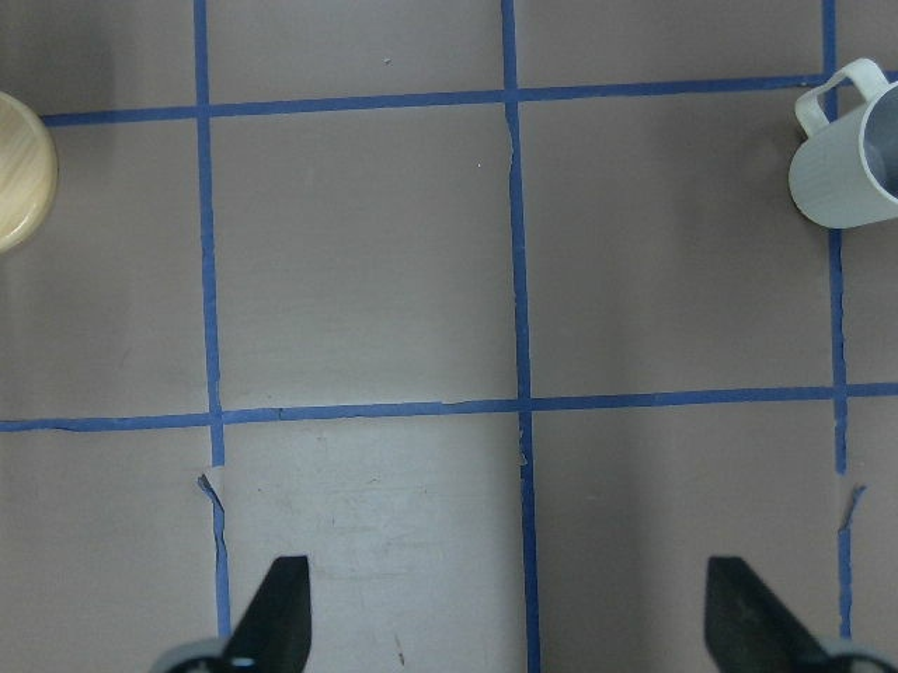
[request] How far from the tips of my gripper is the cup near (843,171), in m? Roughly is fine. Just the number.
[reply] 0.39
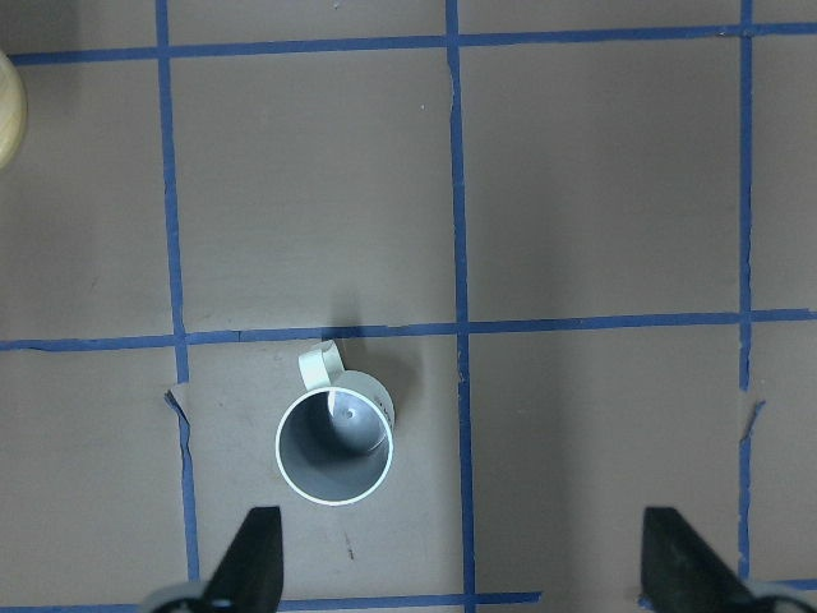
[request] How far from the tips of my gripper is the cup near (333,439), in m? Roughly is fine. Just the number.
[reply] 0.36
